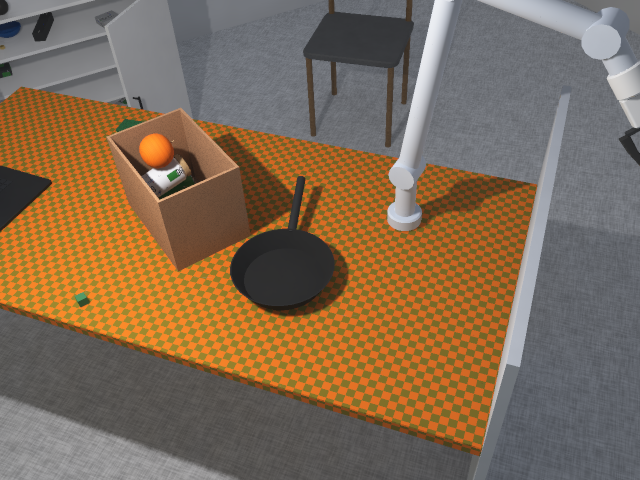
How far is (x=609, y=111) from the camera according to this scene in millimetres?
3284

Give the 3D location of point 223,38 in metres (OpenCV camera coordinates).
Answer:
(-0.592, -1.237, 3.994)

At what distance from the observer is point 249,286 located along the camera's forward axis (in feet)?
4.929

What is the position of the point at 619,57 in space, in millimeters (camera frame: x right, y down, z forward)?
(519, -316, 1128)

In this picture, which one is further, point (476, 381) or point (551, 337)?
point (551, 337)

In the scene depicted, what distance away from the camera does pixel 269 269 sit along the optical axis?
1.537 meters

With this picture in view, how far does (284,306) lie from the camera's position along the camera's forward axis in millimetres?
1413

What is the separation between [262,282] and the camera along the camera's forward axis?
4.952 ft

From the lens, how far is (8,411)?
221.5 centimetres

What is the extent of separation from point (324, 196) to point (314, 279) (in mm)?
295

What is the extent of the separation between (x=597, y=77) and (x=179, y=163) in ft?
8.957

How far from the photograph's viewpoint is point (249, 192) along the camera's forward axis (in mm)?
1743

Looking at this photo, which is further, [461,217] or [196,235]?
[461,217]

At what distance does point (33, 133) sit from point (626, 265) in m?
2.196

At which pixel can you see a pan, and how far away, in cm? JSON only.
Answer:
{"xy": [283, 264], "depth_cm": 154.7}

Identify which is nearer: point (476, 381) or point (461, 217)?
point (476, 381)

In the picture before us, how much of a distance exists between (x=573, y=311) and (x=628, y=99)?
1411 millimetres

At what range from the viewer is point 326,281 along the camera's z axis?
1.466 metres
